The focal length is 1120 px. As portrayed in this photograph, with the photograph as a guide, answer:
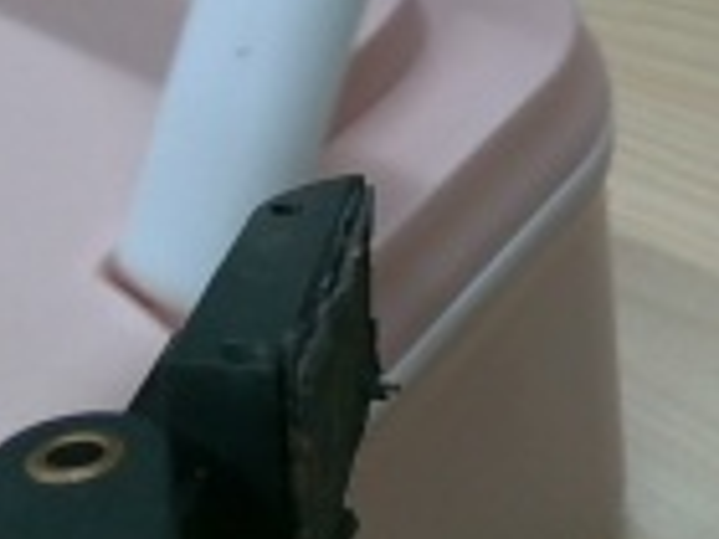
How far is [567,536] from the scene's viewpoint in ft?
0.74

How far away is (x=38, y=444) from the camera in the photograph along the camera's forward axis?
0.07 m

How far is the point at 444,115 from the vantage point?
5.83 inches

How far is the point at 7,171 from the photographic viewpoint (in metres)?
0.15

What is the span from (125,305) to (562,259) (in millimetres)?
66

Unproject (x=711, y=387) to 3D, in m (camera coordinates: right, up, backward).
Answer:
(0.089, -0.030, -0.276)

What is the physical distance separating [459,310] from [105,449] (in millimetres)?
82

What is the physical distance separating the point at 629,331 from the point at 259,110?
19.5cm

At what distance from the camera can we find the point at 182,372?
0.243 ft

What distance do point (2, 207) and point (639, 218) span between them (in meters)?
0.21

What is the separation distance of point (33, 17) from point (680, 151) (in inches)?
8.34

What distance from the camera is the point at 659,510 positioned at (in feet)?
0.85

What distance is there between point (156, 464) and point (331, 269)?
0.076 ft

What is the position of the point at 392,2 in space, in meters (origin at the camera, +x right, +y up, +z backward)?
(0.005, 0.037, -0.152)

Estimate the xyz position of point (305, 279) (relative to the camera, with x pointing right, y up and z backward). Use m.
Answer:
(-0.004, -0.001, -0.083)

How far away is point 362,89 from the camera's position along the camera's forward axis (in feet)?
0.49

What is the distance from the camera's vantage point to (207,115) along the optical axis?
12.1 cm

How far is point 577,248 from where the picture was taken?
0.560ft
